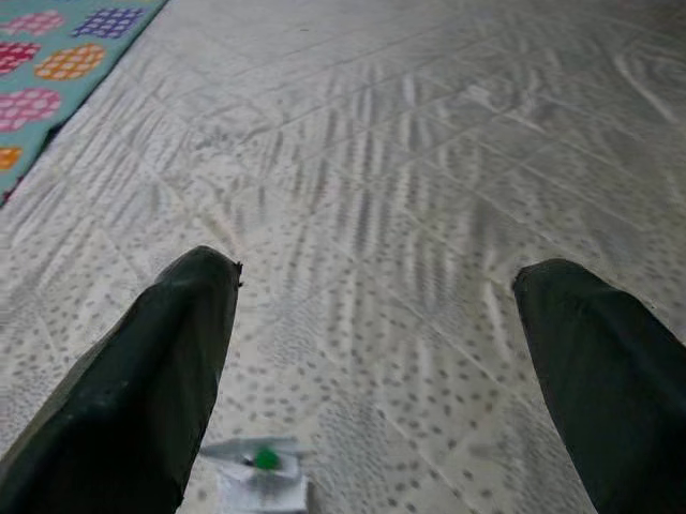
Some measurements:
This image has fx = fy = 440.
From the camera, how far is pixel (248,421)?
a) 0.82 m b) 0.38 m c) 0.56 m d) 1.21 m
b
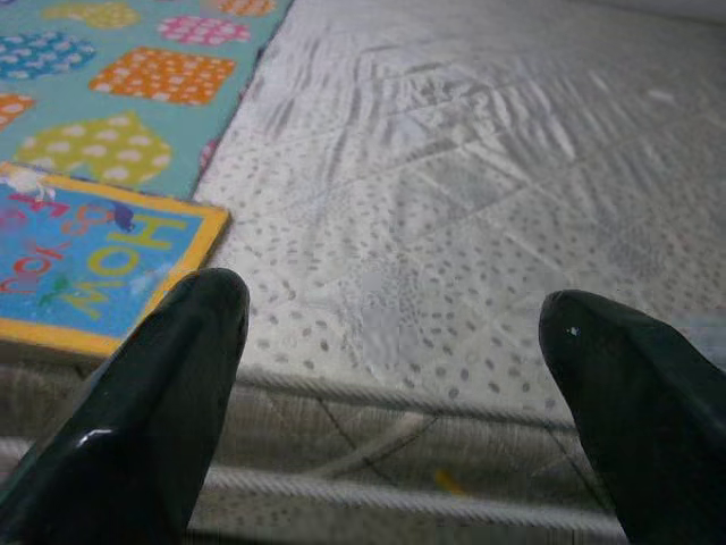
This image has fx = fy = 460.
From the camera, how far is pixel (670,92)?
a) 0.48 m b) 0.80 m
b
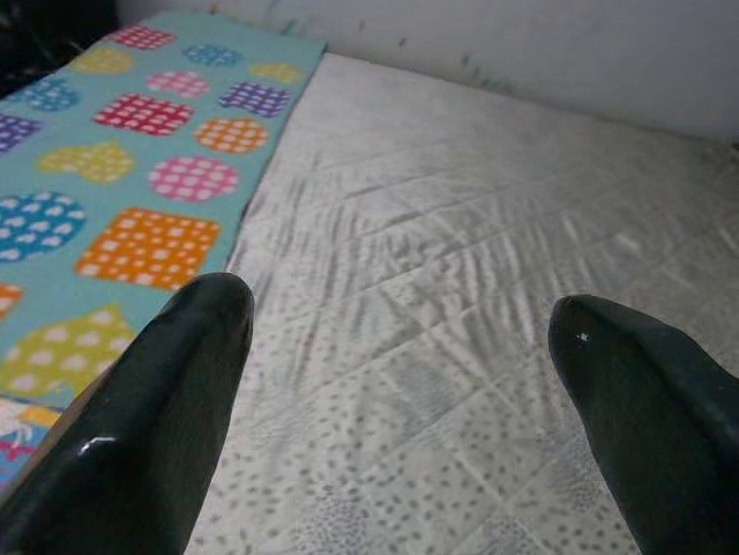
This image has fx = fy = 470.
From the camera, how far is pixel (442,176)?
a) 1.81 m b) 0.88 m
b
